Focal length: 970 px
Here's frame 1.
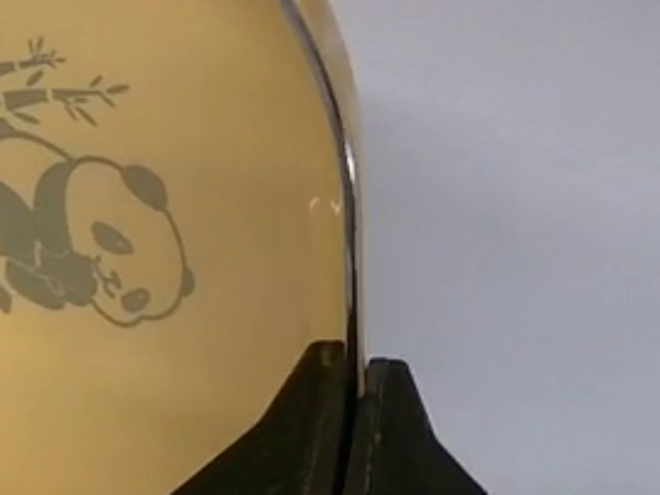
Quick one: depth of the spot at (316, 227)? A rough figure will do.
17 centimetres
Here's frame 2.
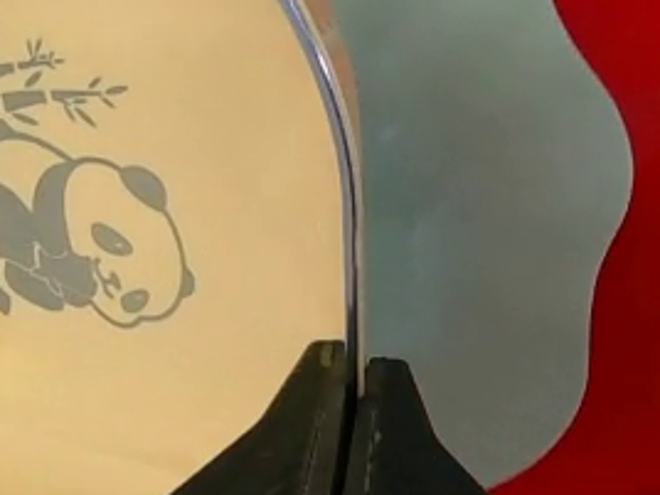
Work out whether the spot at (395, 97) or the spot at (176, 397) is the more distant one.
The spot at (395, 97)
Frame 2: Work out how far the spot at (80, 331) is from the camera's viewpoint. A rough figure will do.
19 centimetres
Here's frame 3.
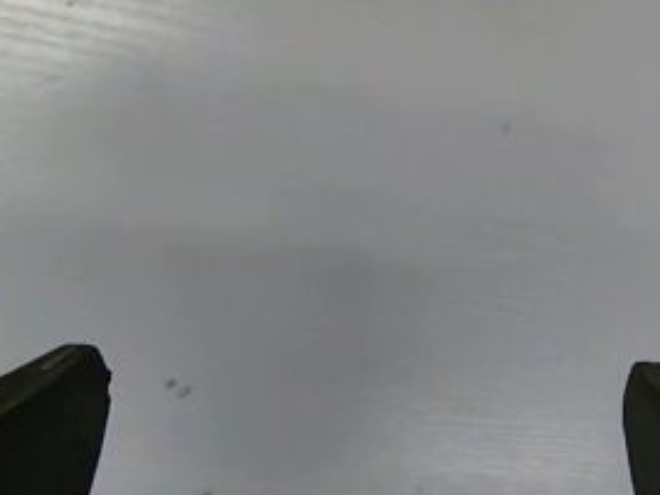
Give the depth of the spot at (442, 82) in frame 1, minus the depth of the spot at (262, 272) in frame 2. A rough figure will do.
21 centimetres
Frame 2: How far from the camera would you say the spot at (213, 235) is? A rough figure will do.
18 centimetres
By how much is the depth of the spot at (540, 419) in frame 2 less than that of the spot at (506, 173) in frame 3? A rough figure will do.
7 centimetres
